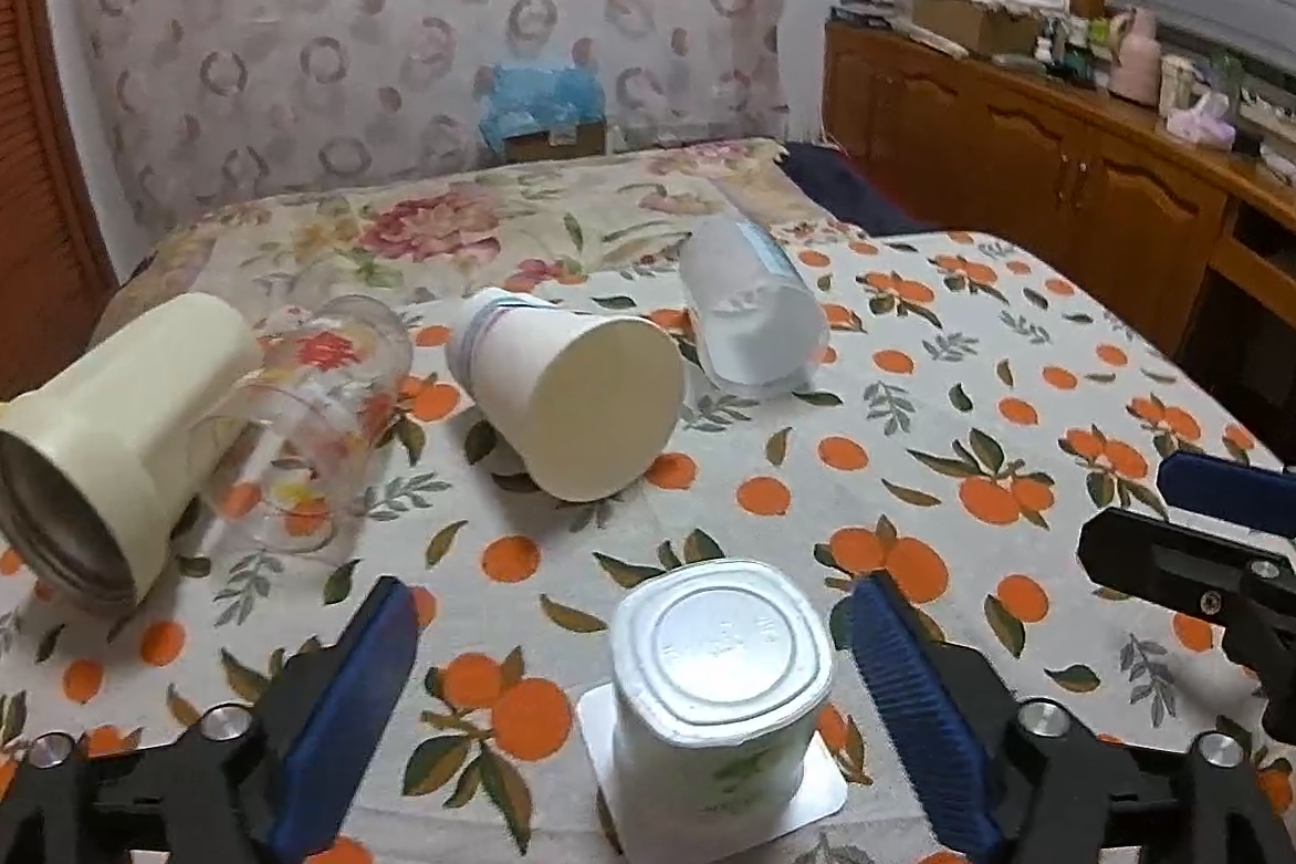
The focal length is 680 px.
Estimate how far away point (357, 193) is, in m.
1.319
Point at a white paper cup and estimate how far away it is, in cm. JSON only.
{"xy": [572, 395], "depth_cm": 22.9}
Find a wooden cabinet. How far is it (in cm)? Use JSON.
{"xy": [1080, 185], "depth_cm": 121.4}
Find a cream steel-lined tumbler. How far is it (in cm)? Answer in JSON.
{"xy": [107, 428], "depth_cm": 18.6}
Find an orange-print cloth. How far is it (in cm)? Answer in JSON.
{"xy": [970, 362], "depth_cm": 32.5}
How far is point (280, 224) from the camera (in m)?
1.198
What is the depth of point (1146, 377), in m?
0.312
